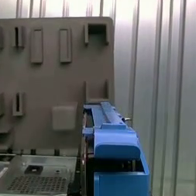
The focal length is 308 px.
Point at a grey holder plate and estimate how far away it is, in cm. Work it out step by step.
Position in the image: (50, 83)
Edge pixels: (47, 154), (53, 18)
Size in pixels = sqrt((53 - 47)**2 + (154 - 18)**2) = 136 px
Real size ~ 22.8 cm
Distance from the camera = focal length * real size / size in pixels = 308 * 22.8 / 136 = 51.6 cm
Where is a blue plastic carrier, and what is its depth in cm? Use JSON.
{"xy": [113, 183], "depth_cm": 11.1}
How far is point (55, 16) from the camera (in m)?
0.518
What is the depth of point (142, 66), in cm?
51.8
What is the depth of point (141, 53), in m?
0.519
